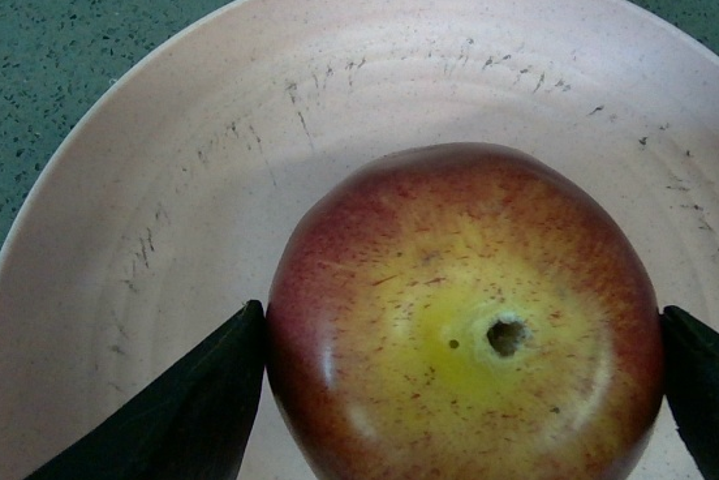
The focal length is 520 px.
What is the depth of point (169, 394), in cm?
7.3
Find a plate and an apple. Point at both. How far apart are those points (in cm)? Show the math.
Plate: pixel (162, 213), depth: about 15.5 cm
Apple: pixel (465, 363), depth: about 7.7 cm
Difference across the image: about 8.5 cm
Depth difference = 15.5 - 7.7 = 7.8 cm
Total distance = sqrt(difference across the image^2 + depth difference^2) = sqrt(8.5^2 + 7.8^2) = 11.5 cm
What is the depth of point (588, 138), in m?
0.171
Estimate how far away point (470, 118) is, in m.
0.173
